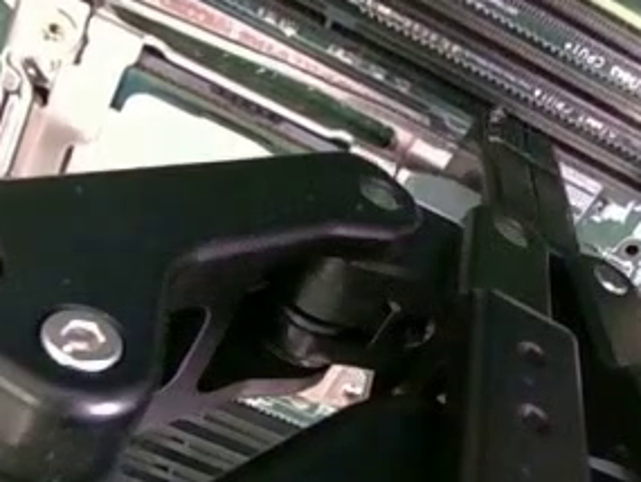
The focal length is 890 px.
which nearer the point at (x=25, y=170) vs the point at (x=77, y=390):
the point at (x=77, y=390)
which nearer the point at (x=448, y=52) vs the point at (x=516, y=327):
the point at (x=516, y=327)
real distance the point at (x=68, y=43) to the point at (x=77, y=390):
10.0cm
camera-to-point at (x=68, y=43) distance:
15.7cm
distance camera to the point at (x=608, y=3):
14.3cm
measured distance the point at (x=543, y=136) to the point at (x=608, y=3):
2.6cm
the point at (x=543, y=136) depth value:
15.5cm
